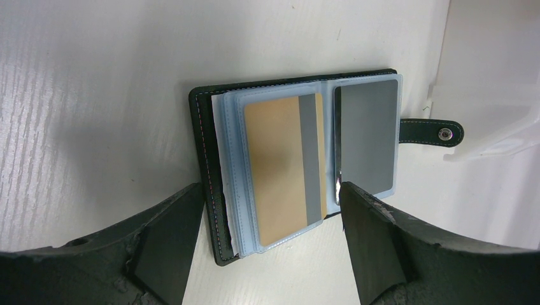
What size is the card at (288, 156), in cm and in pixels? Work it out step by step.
Physical size ≈ 8.3 cm
Opposite edges: (282, 98), (297, 230)
Size in the image = sqrt((297 - 282)^2 + (230 - 98)^2) = 133 px
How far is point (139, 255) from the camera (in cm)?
7.8
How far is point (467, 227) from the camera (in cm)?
34.5
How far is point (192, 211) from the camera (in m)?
0.129
